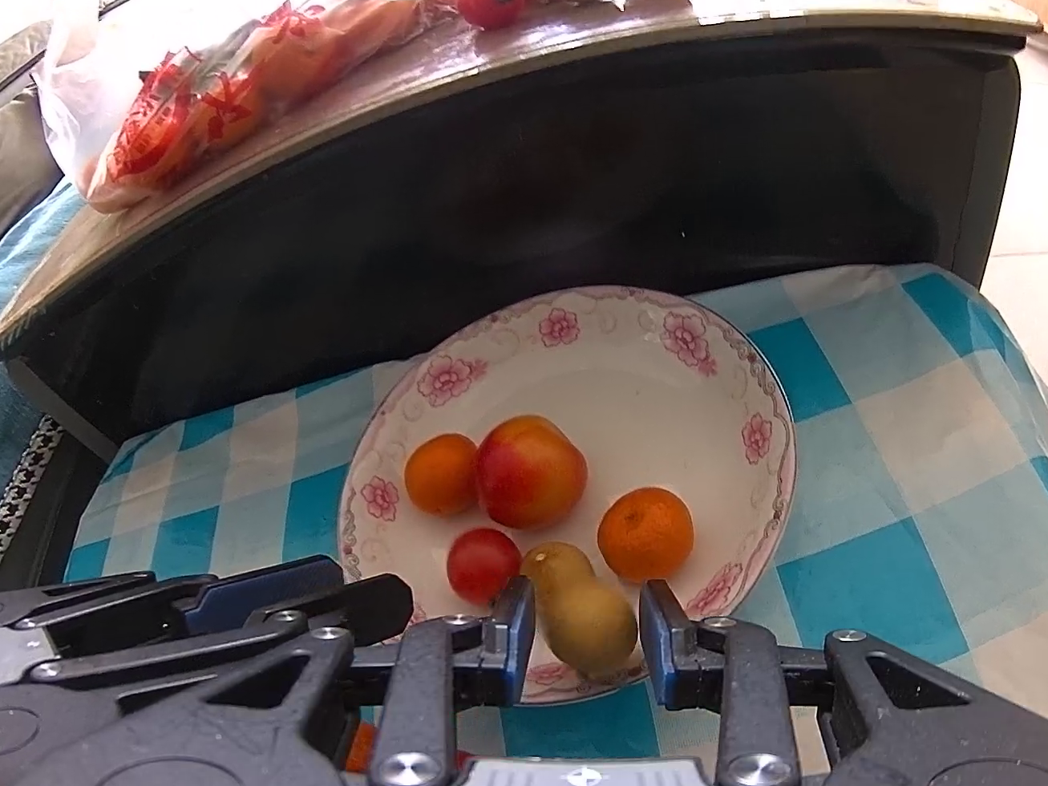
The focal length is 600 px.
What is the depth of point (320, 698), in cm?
7.0
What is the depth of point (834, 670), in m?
0.082
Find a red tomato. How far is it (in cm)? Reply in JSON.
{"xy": [486, 557], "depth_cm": 21.1}
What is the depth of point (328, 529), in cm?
27.7
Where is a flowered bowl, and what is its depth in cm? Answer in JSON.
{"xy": [659, 390], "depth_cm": 25.4}
